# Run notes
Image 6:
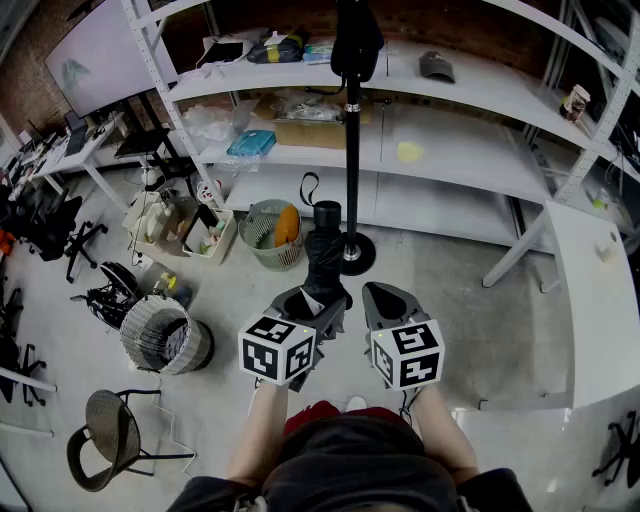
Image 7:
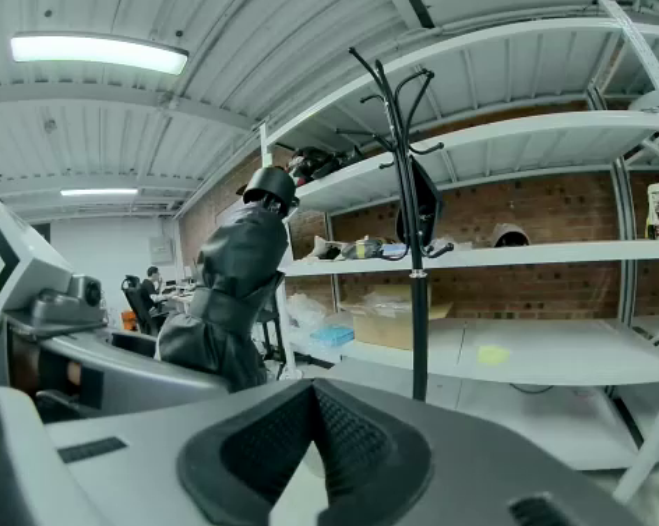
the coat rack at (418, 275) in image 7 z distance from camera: 0.611 m
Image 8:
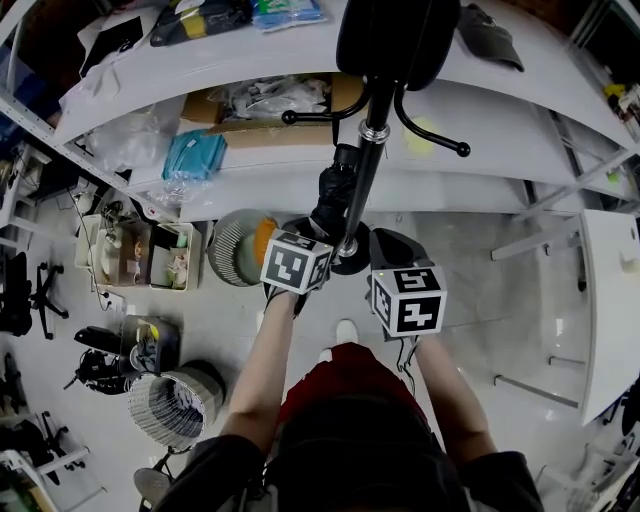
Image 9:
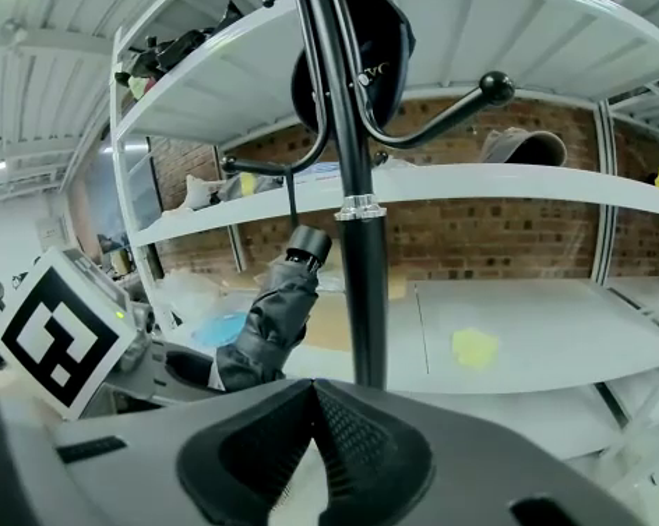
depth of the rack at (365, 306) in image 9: 0.229 m
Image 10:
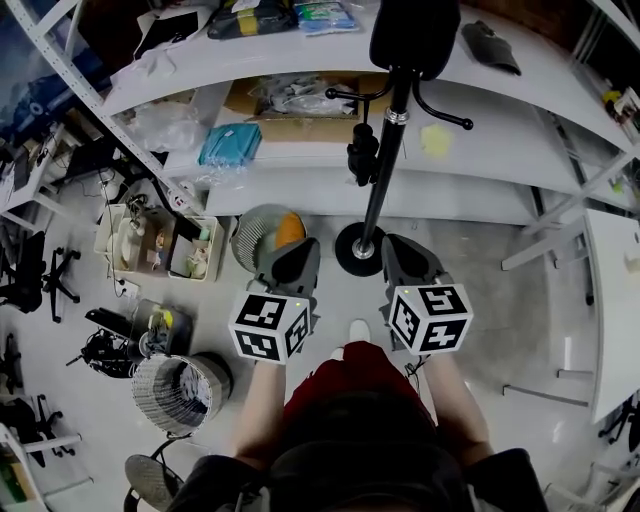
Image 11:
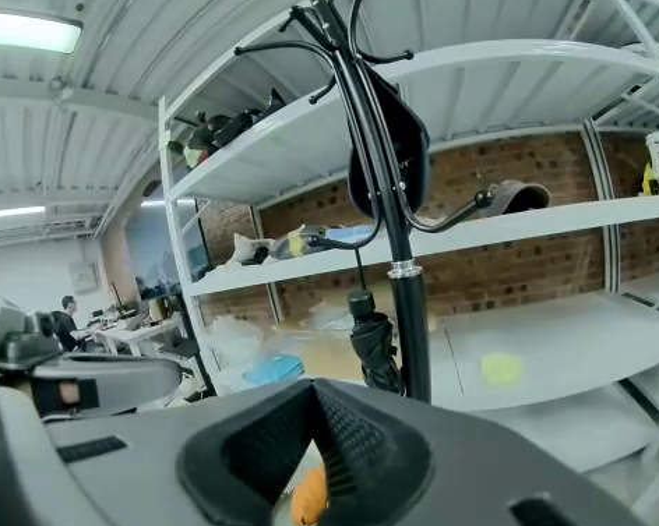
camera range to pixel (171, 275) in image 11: 1.161 m
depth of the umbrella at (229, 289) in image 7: 0.118 m
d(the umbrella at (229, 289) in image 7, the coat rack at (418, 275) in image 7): 0.592 m
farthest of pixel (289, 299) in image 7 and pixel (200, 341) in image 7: Pixel (289, 299) in image 7
